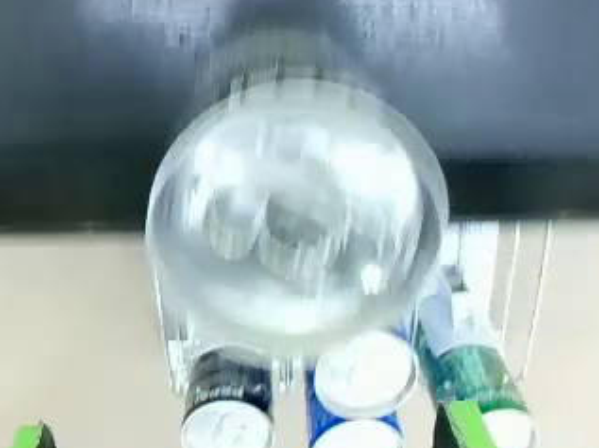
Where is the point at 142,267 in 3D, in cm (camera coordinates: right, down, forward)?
(-10.7, 3.0, 45.7)

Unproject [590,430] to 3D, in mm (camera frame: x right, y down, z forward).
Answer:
(256, 173, 539)

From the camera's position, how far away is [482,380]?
1.221 ft

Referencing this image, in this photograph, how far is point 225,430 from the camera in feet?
1.18

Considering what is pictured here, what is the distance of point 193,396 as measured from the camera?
37.0 centimetres

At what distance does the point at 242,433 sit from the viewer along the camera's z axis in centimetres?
36.1

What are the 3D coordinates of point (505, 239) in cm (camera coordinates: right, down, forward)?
(14.4, 1.0, 46.4)

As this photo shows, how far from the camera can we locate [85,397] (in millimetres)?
498

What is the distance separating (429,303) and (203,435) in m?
0.18

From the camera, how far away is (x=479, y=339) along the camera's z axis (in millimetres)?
414

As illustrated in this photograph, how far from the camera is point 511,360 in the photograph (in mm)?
505

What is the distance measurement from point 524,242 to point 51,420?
0.39m

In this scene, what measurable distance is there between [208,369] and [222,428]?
3.7 cm

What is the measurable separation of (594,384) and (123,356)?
377mm

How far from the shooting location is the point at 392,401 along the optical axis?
0.34 meters

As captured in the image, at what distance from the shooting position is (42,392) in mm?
495
